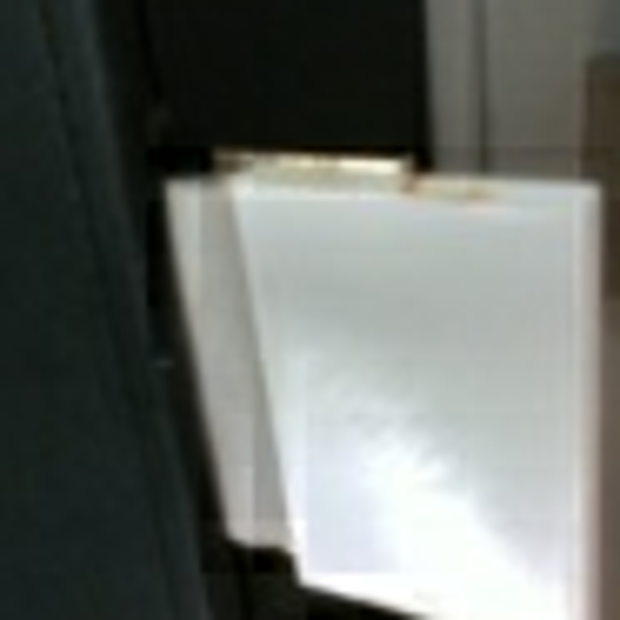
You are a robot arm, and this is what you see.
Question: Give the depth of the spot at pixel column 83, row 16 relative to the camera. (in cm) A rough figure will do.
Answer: The camera is 9 cm from the spot at pixel column 83, row 16.

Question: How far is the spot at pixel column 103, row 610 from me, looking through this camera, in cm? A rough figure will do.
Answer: The camera is 13 cm from the spot at pixel column 103, row 610.

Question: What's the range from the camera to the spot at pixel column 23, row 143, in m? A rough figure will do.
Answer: Close to 0.10 m.

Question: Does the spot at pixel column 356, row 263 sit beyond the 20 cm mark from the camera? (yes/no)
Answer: no

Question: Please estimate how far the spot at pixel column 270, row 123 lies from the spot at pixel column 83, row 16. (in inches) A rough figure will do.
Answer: About 1 in, straight-line.

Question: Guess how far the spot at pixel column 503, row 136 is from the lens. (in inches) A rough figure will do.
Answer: Looks like 5 in.

